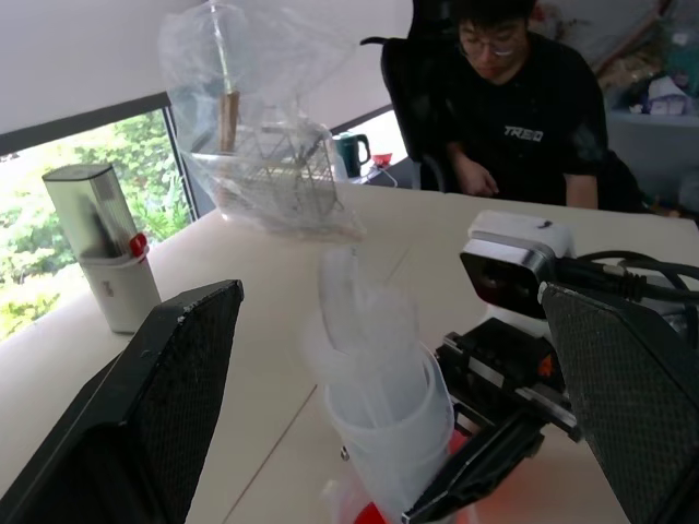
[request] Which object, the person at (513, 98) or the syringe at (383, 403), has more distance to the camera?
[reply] My answer is the person.
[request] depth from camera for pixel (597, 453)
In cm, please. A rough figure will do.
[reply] Looks like 8 cm.
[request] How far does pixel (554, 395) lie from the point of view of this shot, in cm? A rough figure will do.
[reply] Roughly 21 cm.
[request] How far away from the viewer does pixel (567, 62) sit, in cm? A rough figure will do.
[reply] About 96 cm from the camera.
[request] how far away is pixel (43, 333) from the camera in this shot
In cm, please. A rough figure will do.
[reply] Close to 50 cm.
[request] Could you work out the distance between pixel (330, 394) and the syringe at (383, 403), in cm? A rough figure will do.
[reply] Roughly 2 cm.
